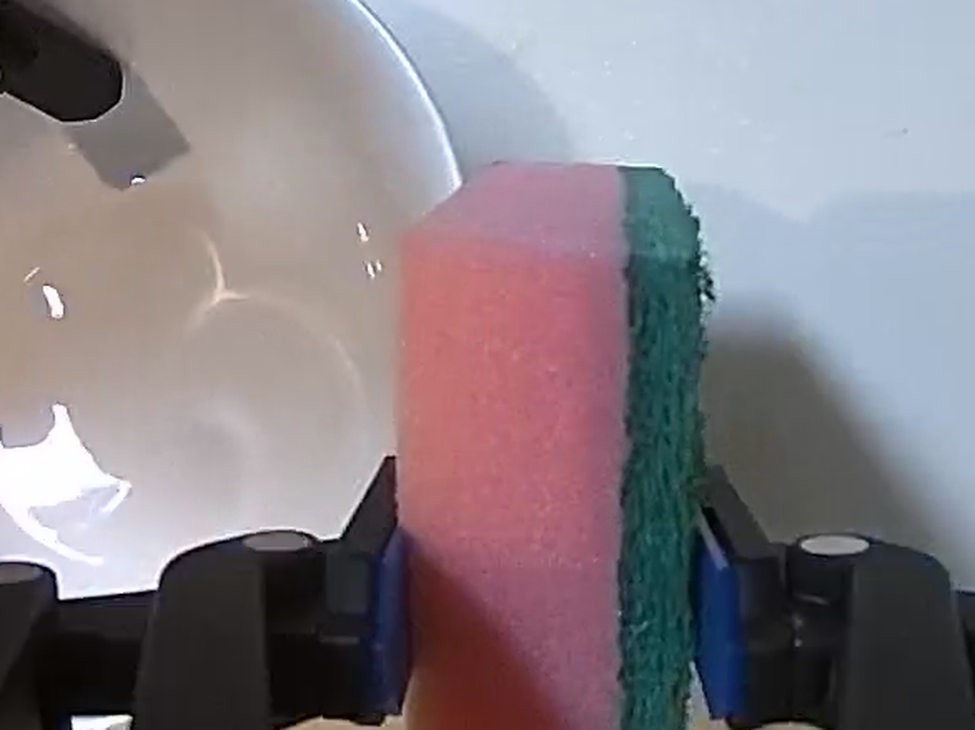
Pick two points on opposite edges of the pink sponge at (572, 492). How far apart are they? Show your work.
True size ~ 2.8 cm
Edges: (400, 487), (701, 497)
Apparent size = sqrt((701 - 400)**2 + (497 - 487)**2) = 301 px
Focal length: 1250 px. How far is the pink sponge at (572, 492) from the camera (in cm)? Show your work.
Distance from the camera = focal length * true size / apparent size = 1250 * 2.8 / 301 = 11.6 cm
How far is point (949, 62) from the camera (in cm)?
30.0
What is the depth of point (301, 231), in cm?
26.1
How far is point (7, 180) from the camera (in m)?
0.264
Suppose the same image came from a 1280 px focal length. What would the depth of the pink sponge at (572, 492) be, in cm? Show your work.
Distance from the camera = focal length * true size / apparent size = 1280 * 2.8 / 301 = 11.9 cm
